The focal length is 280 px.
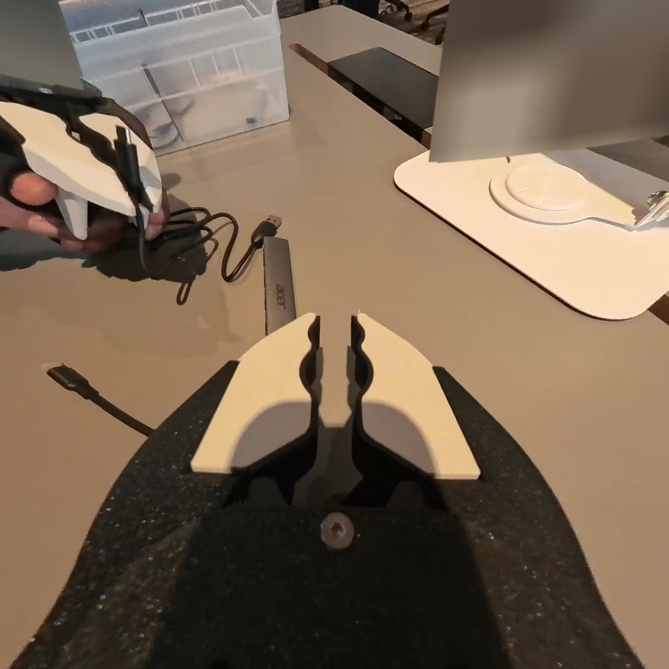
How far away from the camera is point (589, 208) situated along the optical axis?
0.223m

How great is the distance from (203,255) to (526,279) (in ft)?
0.852

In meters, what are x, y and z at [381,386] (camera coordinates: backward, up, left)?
(-0.087, -0.016, -0.015)

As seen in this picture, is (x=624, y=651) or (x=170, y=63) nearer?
(x=624, y=651)

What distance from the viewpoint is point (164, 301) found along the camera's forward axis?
0.736 ft

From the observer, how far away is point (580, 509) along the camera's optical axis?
5.33 inches

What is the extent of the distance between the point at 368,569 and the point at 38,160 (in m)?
0.230

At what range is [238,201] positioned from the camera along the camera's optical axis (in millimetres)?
281

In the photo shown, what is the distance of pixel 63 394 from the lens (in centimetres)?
19.1

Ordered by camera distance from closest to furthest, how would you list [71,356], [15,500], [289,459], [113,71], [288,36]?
[289,459] < [15,500] < [71,356] < [113,71] < [288,36]

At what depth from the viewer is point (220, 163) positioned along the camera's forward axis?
1.048ft

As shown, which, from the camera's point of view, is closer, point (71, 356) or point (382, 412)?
point (382, 412)

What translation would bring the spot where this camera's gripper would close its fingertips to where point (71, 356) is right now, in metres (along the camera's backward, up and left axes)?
(-0.061, -0.024, 0.193)

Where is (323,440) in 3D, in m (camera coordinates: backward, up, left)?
(-0.162, -0.061, 0.007)

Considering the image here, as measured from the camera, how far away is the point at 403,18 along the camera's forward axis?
282.9 centimetres

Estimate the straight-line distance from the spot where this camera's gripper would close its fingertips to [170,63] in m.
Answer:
0.332

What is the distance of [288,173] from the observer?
298 mm

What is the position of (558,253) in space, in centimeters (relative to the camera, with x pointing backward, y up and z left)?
(-20.9, 6.1, -16.7)

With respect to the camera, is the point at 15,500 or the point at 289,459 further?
the point at 15,500

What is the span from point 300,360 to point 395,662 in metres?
0.071

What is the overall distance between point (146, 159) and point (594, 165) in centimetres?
36.2

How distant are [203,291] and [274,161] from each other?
18.3 cm

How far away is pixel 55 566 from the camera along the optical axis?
142 millimetres

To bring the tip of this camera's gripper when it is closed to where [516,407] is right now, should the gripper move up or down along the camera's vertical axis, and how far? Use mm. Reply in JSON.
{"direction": "down", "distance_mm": 50}

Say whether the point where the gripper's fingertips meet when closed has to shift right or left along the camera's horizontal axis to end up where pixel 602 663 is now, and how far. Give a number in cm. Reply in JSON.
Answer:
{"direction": "right", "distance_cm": 3.7}

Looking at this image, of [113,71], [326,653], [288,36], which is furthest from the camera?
[288,36]

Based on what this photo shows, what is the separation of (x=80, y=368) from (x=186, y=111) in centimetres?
29.6
